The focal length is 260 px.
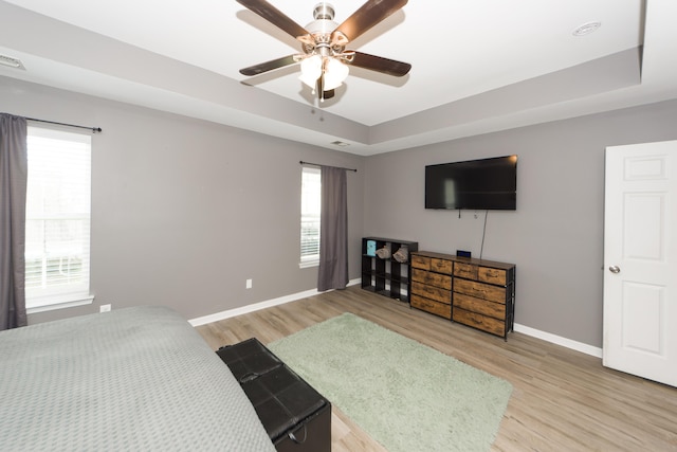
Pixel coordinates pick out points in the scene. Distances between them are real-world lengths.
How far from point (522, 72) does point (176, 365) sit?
136 inches

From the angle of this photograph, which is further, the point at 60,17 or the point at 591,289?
the point at 591,289

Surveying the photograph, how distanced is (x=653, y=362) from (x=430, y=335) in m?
1.83

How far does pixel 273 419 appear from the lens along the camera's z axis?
1.20 m

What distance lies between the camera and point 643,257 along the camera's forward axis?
7.64 ft

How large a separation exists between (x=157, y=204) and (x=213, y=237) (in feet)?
2.29

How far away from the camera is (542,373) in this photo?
2.37 metres

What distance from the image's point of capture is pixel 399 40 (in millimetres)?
2080

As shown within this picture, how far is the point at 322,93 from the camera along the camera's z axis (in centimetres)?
194

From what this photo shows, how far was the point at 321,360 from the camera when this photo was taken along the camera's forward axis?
250cm

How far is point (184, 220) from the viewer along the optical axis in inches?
121

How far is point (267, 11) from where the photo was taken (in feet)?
4.07

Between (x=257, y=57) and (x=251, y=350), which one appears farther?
(x=257, y=57)

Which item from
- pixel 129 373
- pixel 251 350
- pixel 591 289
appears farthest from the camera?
pixel 591 289

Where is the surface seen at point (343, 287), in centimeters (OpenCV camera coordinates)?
(8, 108, 462)

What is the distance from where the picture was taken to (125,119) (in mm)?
2668

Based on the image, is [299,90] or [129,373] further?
[299,90]

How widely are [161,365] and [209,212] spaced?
2419mm

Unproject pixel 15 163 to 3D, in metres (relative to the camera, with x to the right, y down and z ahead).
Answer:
(-2.66, -0.51, 2.17)

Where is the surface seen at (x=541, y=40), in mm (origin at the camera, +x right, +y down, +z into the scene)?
(1561, -1427, 2029)

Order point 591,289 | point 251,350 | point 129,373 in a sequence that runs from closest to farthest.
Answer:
point 129,373, point 251,350, point 591,289

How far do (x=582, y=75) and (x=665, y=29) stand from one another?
86cm

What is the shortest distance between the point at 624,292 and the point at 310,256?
144 inches
